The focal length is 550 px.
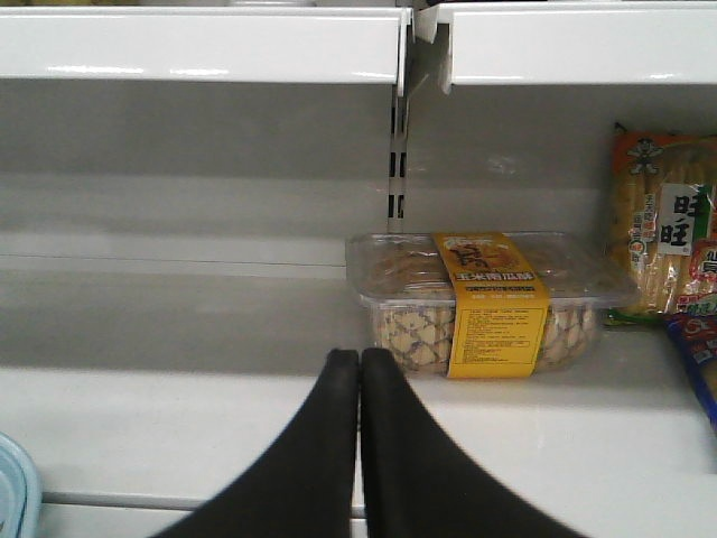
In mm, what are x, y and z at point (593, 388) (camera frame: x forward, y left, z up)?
(495, -207, -119)

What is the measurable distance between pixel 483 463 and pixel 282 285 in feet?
1.133

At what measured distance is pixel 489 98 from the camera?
572 millimetres

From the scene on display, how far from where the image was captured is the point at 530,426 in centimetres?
44.9

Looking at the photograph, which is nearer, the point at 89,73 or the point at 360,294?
the point at 89,73

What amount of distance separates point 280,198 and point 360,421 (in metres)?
0.554

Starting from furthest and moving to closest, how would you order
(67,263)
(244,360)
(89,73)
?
(67,263) > (244,360) > (89,73)

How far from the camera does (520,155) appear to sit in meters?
0.595

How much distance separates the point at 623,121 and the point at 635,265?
14.9 cm

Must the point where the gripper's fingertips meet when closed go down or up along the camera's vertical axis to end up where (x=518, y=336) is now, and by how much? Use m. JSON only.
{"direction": "down", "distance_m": 0.036}

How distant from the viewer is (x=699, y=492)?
385 mm

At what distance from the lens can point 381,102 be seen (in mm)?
583

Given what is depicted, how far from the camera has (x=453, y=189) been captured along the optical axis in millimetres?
616

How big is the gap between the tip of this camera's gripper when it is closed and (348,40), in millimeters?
171

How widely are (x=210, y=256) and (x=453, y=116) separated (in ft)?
1.075

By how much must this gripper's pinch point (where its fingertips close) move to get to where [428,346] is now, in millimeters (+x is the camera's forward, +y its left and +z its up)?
(337, -57, -47)

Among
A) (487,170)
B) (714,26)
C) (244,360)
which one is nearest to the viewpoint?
(714,26)

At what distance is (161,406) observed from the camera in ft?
1.565

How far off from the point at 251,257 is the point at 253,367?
174mm

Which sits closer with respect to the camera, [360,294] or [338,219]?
[360,294]

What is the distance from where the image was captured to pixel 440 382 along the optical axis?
49.3cm

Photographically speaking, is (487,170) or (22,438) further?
(487,170)

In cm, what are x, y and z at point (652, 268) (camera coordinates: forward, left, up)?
(54.7, -28.8, -1.4)

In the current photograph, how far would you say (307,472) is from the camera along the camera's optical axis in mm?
72

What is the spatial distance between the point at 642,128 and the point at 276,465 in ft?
1.983

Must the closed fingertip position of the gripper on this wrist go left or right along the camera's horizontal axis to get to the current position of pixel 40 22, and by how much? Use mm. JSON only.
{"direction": "left", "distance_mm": 139}

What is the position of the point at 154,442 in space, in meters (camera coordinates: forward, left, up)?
(0.437, 0.160, -0.147)
